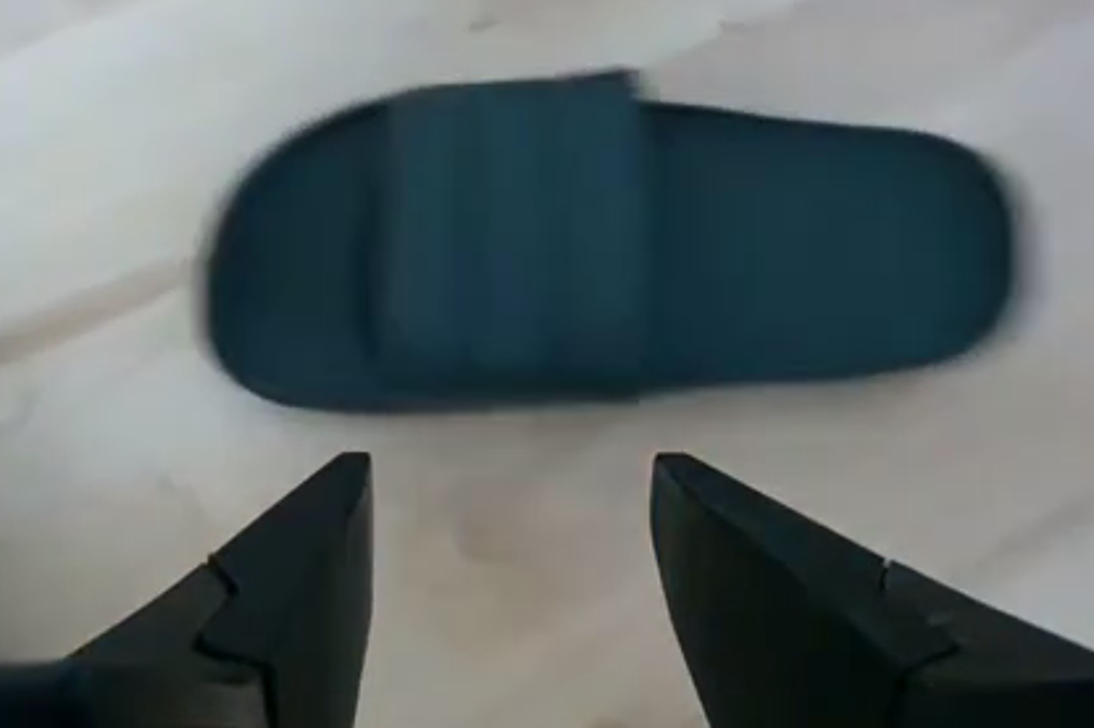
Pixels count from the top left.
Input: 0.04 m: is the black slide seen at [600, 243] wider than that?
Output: yes
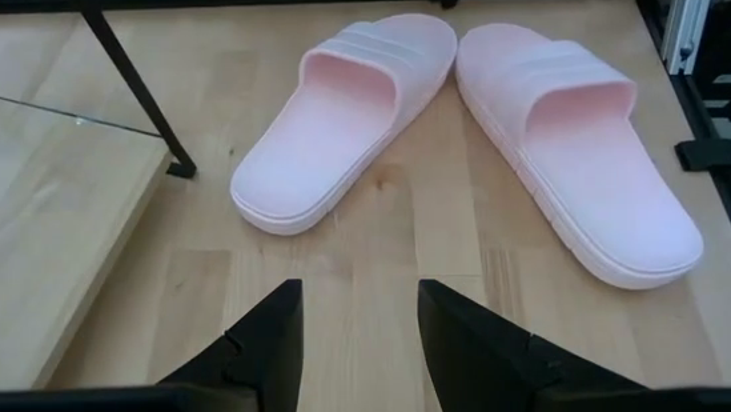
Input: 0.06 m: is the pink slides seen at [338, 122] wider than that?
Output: yes
